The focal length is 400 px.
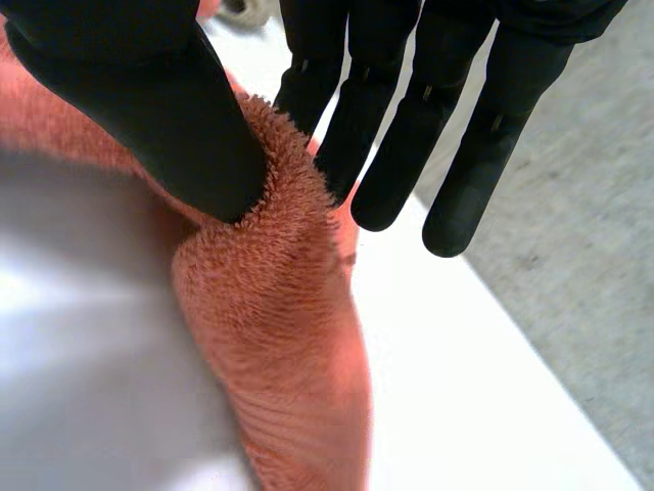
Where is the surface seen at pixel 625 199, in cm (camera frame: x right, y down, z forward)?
(37.8, -5.3, 49.8)

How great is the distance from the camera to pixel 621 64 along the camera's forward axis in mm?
501

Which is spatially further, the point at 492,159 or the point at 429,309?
the point at 429,309

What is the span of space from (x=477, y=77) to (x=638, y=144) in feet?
0.751

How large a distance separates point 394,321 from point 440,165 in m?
0.346

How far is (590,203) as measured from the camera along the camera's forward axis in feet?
1.704

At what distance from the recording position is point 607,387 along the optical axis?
0.510 m

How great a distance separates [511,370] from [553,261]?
0.183 m

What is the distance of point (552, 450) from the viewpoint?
40.4 centimetres

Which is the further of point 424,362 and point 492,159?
point 424,362

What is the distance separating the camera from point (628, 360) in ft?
1.631

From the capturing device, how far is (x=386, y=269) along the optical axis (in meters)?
0.410

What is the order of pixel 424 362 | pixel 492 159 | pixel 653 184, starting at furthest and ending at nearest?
pixel 653 184
pixel 424 362
pixel 492 159

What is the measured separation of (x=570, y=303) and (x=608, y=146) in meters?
0.207

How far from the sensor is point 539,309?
0.553 m

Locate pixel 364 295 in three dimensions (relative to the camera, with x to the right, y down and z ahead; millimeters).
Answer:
(37, 48, 366)

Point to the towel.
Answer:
(275, 339)

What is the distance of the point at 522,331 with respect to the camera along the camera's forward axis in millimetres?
565
